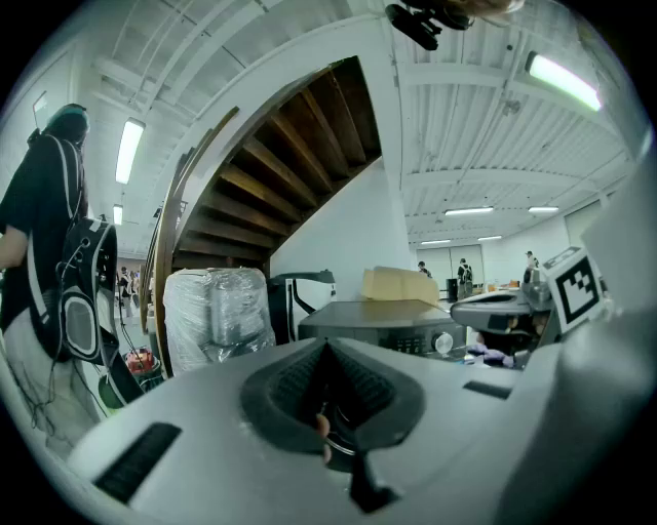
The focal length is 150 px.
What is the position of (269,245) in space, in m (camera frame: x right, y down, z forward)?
(-0.791, -0.223, 2.037)

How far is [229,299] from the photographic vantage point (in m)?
0.739

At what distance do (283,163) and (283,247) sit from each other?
113.8 centimetres

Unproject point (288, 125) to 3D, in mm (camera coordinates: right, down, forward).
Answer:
(-302, -1076, 967)

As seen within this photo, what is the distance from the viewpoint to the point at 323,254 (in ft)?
6.251

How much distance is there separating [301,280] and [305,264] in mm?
607

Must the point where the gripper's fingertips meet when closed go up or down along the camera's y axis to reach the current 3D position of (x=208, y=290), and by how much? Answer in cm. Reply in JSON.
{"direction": "down", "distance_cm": 9.5}

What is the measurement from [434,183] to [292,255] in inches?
104.66

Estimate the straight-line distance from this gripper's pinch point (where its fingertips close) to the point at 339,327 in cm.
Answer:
40.9

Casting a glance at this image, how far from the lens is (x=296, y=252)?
6.751 feet

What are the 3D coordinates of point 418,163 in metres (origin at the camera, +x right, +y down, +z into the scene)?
(1.420, -1.540, 1.975)

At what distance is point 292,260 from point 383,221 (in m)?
1.273

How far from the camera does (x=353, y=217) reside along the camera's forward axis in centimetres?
181.2

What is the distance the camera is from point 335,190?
6.190 ft

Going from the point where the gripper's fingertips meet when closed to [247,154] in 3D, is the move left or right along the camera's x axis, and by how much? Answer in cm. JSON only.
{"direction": "left", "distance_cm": 59.7}

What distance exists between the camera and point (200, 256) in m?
1.421

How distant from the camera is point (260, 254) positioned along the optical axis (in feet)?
7.073

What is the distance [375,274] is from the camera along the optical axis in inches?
46.44

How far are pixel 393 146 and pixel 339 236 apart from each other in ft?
4.071

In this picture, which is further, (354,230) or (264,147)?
(354,230)

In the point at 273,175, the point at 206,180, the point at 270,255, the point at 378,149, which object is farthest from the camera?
the point at 270,255

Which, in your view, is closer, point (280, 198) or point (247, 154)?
point (247, 154)

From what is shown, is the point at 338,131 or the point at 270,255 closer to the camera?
the point at 338,131

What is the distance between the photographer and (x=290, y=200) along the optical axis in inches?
68.22

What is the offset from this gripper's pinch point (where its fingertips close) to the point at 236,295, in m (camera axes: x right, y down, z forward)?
(-0.509, 0.135, 0.665)

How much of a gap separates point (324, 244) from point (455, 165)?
2.559 m

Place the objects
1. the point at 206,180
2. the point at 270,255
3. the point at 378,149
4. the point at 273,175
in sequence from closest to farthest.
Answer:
the point at 206,180
the point at 273,175
the point at 378,149
the point at 270,255
